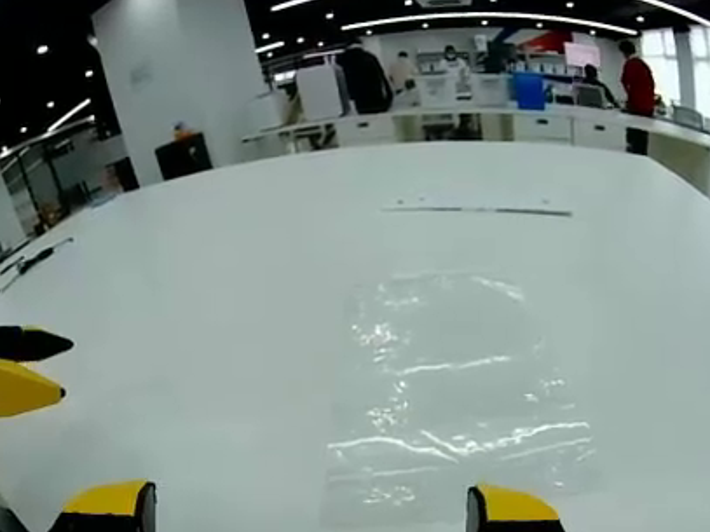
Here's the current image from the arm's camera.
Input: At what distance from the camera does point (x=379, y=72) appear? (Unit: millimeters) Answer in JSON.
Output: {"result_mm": 2220}
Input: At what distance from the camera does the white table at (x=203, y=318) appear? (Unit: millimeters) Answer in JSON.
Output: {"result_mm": 371}
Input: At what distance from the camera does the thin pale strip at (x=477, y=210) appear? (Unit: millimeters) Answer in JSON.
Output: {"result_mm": 532}
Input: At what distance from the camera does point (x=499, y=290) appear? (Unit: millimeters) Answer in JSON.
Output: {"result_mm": 341}
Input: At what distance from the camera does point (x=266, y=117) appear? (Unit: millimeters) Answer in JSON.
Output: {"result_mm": 2400}
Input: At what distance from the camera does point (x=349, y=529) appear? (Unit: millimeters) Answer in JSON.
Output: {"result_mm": 157}
